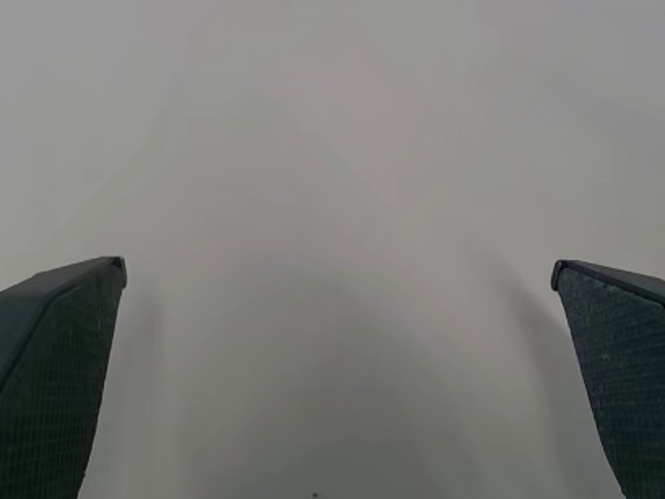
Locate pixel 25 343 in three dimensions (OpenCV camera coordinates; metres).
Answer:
(-0.032, 0.010, 0.065)

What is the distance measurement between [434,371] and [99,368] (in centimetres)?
6.0

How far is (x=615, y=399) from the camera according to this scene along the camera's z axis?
0.09 m

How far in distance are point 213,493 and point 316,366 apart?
0.096 ft

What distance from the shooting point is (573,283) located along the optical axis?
100 mm

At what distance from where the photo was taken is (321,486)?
0.336 ft

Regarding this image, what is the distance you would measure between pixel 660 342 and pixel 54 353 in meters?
0.07

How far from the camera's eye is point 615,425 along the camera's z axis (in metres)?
0.09

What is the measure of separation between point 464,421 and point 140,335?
0.193 feet

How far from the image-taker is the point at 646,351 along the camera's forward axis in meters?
0.08

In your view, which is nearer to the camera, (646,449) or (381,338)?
(646,449)

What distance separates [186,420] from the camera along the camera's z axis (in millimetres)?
106

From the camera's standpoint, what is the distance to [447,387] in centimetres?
11.6

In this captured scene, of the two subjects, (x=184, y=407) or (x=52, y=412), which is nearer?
(x=52, y=412)

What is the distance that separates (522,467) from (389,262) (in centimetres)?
4.7

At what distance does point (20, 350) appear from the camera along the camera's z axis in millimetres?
64

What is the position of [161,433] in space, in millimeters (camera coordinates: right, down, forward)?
(-28, 30, 103)

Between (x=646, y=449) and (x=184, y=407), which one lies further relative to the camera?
(x=184, y=407)

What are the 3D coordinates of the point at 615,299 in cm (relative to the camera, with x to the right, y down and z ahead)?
(3.8, 0.7, 8.9)

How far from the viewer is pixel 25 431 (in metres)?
0.06
